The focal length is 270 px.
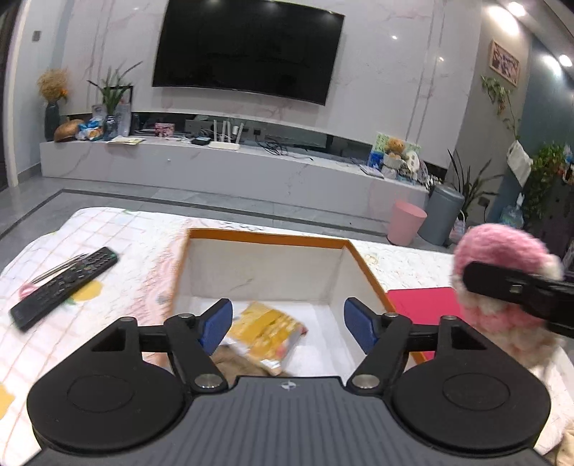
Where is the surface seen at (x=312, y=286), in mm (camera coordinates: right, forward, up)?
(35, 388, -65)

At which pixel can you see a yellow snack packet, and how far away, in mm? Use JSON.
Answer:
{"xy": [264, 332], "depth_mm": 276}

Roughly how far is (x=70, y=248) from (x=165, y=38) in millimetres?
1689

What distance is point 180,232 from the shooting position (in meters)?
0.502

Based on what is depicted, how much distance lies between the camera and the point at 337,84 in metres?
1.607

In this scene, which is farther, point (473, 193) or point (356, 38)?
point (473, 193)

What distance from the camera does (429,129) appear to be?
1.777 metres

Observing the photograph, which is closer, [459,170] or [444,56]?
[444,56]

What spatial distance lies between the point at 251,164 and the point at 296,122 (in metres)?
0.455

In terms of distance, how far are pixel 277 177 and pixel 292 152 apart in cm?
24.2

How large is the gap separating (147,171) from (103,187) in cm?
35.4

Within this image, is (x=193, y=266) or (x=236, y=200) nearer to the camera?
(x=193, y=266)

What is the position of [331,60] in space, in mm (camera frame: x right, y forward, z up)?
(276, 1438, 1158)

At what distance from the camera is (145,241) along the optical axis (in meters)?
0.452

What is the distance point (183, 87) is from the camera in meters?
1.559

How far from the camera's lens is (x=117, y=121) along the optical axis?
1.560 meters

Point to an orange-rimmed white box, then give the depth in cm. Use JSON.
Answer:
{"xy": [267, 238], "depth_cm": 34.1}

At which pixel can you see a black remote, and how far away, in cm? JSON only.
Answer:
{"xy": [65, 287], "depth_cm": 29.2}

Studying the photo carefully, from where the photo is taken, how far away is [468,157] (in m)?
1.895

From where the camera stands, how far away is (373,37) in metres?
1.414
